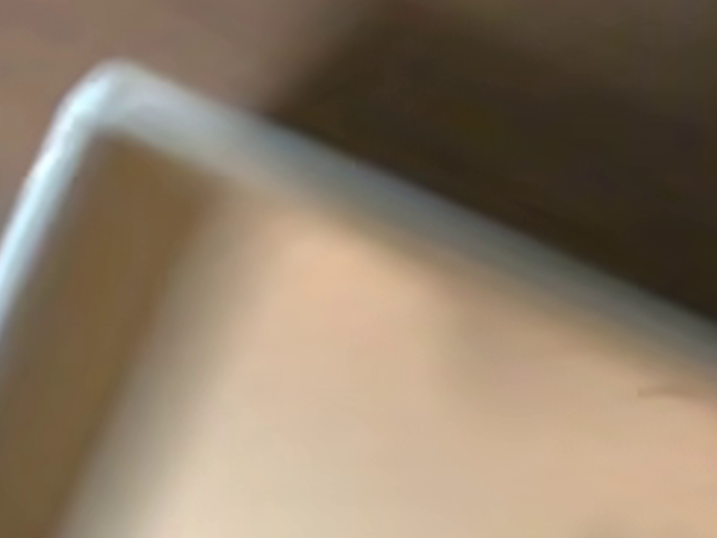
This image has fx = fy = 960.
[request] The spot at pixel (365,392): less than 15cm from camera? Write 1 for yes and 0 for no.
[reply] 0
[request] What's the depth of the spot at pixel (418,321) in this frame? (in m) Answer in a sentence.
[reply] Seen from the camera, the spot at pixel (418,321) lies at a depth of 0.230m.
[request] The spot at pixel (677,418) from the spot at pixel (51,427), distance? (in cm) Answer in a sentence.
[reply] The spot at pixel (51,427) lies at a distance from the spot at pixel (677,418) of about 14.4cm.
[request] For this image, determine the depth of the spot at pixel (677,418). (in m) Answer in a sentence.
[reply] The distance from the camera to the spot at pixel (677,418) is 0.229m.
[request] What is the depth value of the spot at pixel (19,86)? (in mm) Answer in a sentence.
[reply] The range from the camera to the spot at pixel (19,86) is 234mm.
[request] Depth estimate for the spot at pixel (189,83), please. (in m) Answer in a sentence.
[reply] Looking through the camera, the spot at pixel (189,83) is about 0.235m away.
